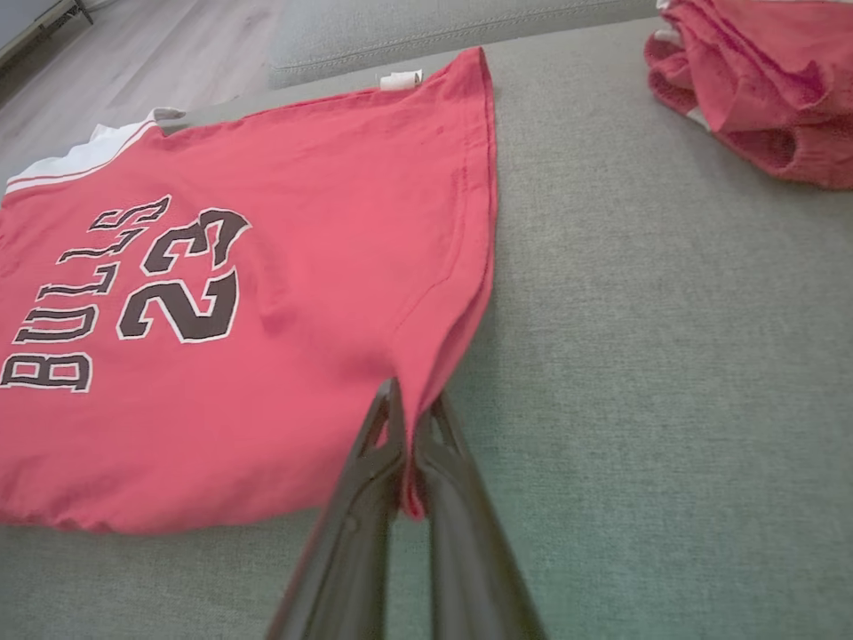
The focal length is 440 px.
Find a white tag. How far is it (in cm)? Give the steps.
Location: (402, 81)
Edges: (379, 83), (422, 78)
Apparent size = sqrt((422 - 379)**2 + (83 - 78)**2) = 43 px
Actual size ~ 3.1 cm
Distance from the camera = focal length * actual size / apparent size = 440 * 3.1 / 43 = 31.7 cm
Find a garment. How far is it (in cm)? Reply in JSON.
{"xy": [216, 272], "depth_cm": 24.8}
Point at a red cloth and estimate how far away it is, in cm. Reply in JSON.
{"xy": [825, 85], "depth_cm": 16.7}
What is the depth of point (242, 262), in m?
0.242
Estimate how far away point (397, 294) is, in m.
0.202
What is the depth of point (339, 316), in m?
0.198
